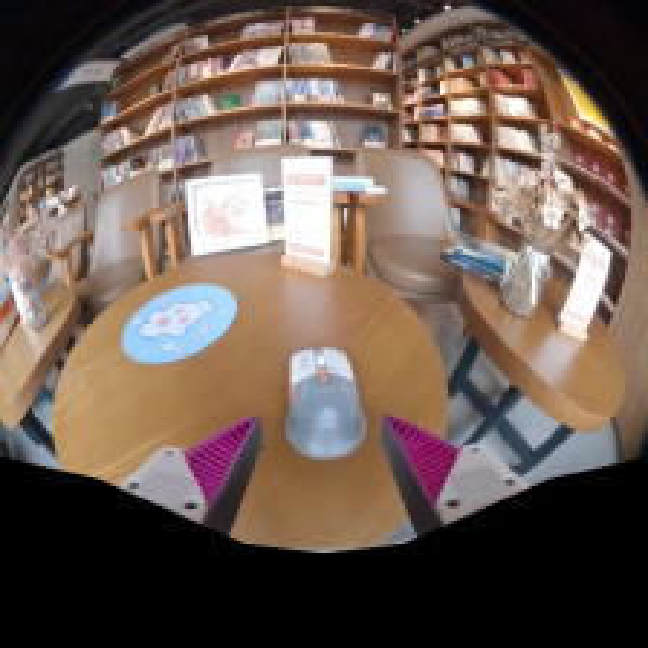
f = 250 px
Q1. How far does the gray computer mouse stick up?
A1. Approx. 43 millimetres.

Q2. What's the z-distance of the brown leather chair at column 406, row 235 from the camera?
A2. Approx. 1004 millimetres.

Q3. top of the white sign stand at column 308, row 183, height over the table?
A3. Approx. 198 millimetres.

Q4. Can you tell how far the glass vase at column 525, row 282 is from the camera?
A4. Approx. 342 millimetres.

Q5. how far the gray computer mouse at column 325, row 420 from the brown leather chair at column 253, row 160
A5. Approx. 1078 millimetres.

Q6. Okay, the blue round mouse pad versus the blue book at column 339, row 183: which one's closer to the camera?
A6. The blue round mouse pad.

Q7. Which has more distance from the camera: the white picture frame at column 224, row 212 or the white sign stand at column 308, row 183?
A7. The white picture frame.

